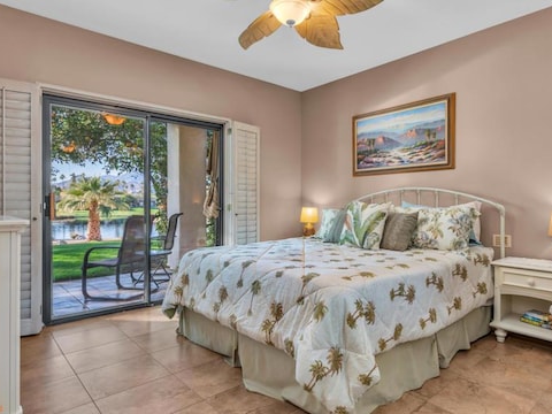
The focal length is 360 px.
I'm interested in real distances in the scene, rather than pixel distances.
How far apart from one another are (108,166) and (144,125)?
55 cm

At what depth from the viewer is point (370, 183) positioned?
4198 mm

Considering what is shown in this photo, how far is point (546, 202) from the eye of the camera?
2816 millimetres

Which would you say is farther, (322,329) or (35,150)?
(35,150)

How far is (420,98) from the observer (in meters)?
3.69

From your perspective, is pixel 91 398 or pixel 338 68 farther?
pixel 338 68

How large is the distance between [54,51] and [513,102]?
4.01 metres

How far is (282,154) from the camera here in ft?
16.2

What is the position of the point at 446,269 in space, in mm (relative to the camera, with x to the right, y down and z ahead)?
(1192, 437, 2457)

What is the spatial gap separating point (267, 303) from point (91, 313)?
233 cm

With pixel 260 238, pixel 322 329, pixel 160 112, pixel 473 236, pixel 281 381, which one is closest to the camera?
pixel 322 329

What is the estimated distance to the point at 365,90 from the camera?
4.26 meters

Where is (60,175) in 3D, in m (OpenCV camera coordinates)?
(-1.96, -0.29, 3.50)

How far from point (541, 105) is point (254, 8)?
8.11 feet

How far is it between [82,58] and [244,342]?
2937mm

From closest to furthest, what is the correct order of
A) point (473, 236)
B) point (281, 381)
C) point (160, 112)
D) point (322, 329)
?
1. point (322, 329)
2. point (281, 381)
3. point (473, 236)
4. point (160, 112)

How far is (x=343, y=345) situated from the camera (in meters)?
1.75

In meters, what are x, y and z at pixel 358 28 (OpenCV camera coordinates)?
(0.74, -1.60, 3.22)

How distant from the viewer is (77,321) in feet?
11.6

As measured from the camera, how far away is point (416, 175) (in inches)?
147

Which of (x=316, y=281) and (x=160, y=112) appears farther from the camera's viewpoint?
(x=160, y=112)

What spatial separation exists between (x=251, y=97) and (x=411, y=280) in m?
3.28

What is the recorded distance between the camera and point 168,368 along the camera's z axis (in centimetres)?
250
